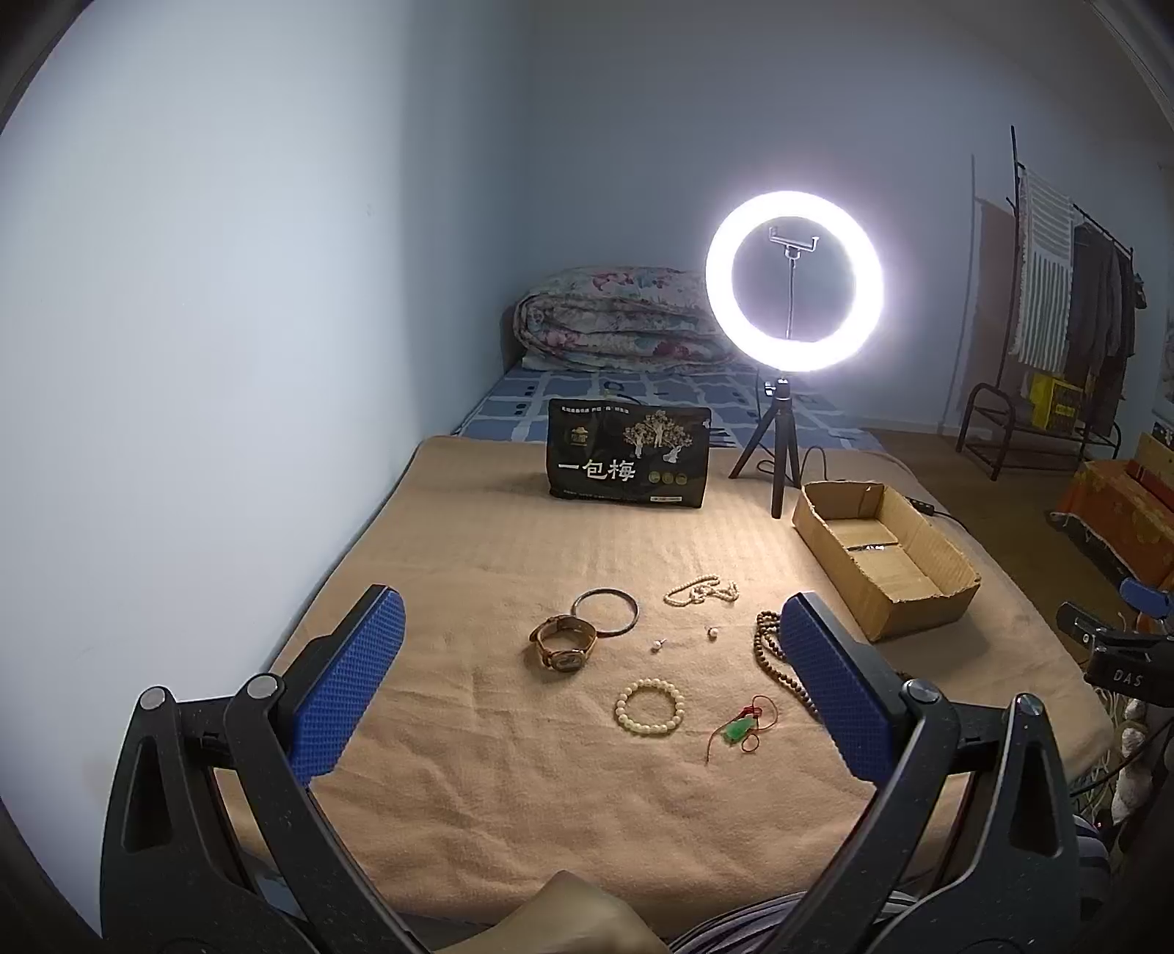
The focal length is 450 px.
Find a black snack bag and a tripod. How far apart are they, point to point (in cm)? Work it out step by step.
Black snack bag: pixel (605, 448), depth ≈ 65.3 cm
Tripod: pixel (780, 412), depth ≈ 63.9 cm
Gap in the image plane ≈ 27.1 cm
Depth gap = 65.3 − 63.9 = 1.4 cm
Total distance = √(gap in the image plane² + depth gap²) = √(27.1² + 1.4²) = 27.1 cm
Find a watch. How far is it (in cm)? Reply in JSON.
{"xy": [564, 660], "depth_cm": 38.9}
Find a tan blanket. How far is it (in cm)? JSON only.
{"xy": [486, 773], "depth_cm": 28.9}
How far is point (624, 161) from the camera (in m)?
1.434
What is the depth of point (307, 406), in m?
0.452
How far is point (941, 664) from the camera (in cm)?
34.6
